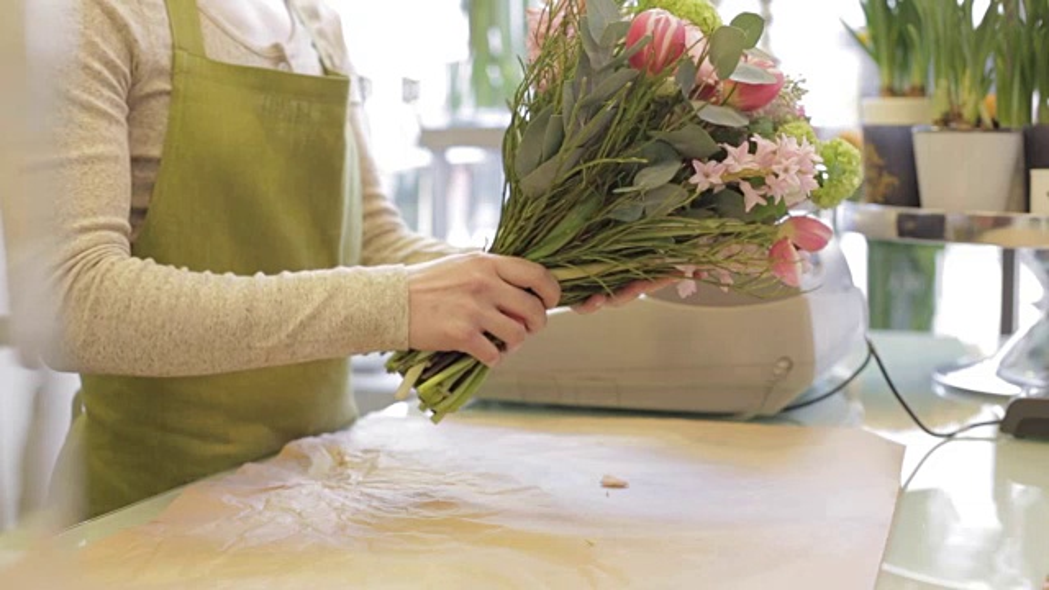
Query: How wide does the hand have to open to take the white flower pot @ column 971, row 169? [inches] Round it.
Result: 4 in
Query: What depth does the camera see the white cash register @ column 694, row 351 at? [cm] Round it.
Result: 197 cm
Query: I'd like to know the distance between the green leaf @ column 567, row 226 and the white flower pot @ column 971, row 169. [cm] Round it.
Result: 55 cm
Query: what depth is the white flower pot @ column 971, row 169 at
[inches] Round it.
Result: 77 in
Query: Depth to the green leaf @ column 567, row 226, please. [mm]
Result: 1595 mm
